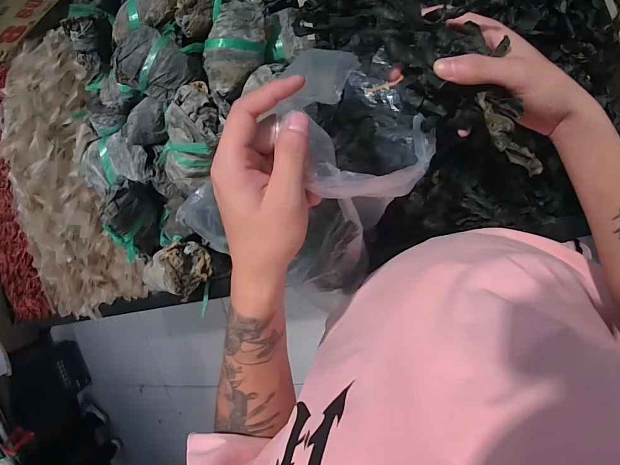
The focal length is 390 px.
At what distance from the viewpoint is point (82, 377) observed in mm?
2347

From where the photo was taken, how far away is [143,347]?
2024 millimetres

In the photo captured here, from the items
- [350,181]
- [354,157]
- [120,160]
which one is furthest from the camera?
[120,160]

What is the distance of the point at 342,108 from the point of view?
426mm

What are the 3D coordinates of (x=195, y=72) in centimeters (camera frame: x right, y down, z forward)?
(-14.9, -20.5, 44.8)

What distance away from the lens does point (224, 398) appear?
327mm

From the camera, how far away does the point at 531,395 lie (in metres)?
0.169

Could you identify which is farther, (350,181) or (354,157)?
(354,157)

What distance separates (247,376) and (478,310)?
197 mm

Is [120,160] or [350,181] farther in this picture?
[120,160]

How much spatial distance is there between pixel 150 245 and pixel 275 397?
380mm

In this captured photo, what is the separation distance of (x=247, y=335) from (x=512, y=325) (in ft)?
0.644

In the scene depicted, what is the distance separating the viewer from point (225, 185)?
241 millimetres

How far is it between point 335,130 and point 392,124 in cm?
6.3

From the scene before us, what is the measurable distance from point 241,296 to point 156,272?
350 mm

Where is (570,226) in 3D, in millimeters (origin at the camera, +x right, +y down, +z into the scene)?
(331, -16, 413)

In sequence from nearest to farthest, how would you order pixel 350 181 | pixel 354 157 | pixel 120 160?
pixel 350 181 < pixel 354 157 < pixel 120 160

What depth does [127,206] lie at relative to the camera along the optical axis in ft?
1.695

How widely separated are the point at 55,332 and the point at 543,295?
10.670 ft

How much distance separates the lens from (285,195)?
24.1 cm

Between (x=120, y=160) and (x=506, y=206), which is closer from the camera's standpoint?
(x=506, y=206)

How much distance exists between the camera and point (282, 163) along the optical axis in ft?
0.791

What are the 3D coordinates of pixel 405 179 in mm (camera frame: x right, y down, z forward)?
(75, -44, 301)
